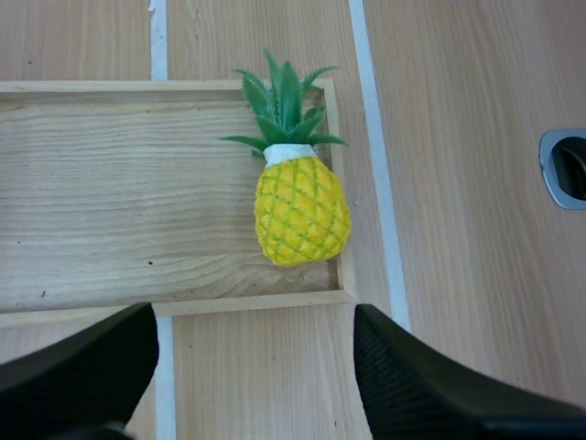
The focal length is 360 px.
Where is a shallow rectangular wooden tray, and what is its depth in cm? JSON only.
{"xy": [126, 202], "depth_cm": 24.3}
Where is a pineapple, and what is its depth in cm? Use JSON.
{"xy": [302, 213], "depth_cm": 19.4}
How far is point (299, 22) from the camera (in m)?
0.291
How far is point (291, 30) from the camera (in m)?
0.288
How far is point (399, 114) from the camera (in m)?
0.284
